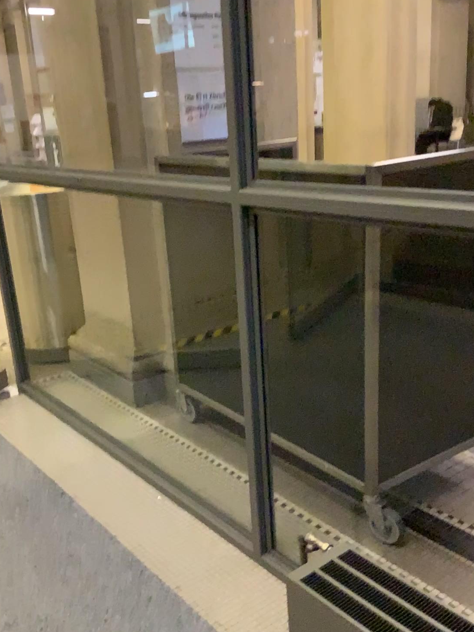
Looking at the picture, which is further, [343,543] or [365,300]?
[365,300]

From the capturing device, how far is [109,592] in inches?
79.4

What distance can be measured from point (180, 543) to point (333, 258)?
1.04 m

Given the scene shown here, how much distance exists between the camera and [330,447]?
7.68ft

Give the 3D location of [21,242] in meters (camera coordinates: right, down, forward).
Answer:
(-1.20, -0.41, 3.82)

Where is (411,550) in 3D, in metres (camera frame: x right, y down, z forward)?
(0.55, 0.75, 2.19)

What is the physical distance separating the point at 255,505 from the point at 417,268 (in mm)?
908

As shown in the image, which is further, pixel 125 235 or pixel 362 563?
pixel 125 235

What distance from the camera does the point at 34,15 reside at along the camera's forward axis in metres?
3.05

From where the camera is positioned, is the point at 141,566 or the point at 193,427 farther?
the point at 193,427

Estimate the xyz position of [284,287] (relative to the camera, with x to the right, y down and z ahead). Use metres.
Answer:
(0.16, -0.10, 2.35)

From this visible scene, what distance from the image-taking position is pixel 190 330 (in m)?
2.92

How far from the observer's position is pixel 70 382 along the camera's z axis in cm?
367

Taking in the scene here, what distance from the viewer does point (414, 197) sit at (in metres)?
1.37

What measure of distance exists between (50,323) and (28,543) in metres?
1.85

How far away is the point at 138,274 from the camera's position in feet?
10.9

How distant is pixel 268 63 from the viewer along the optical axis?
3.69 metres

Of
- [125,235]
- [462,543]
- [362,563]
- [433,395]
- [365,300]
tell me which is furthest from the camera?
[125,235]

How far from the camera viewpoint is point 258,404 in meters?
2.16

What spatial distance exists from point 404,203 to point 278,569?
122cm

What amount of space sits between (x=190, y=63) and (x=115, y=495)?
186cm

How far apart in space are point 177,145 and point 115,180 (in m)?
0.43

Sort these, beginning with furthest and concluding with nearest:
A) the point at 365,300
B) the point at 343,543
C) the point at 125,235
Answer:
the point at 125,235 > the point at 365,300 > the point at 343,543
